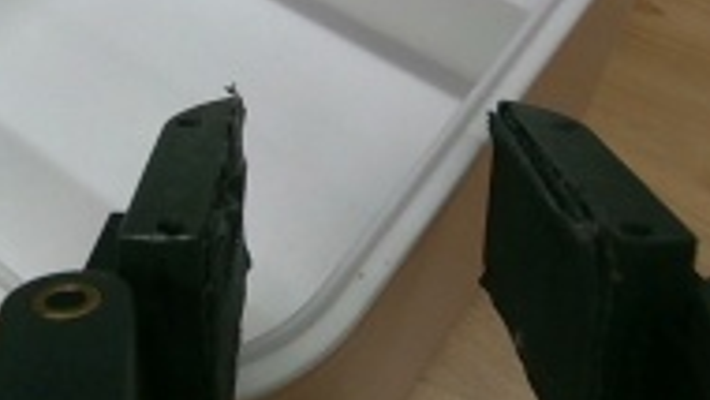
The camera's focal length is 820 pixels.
the surface at 498,20 depth from viewpoint: 4.7 inches
further back: the surface at 483,28 or the surface at 640,170: the surface at 640,170
farther from lens, the surface at 270,125 or the surface at 607,87: the surface at 607,87
estimated depth of the surface at 166,1: 5.9 inches
the surface at 610,345 observed depth: 2.8 inches
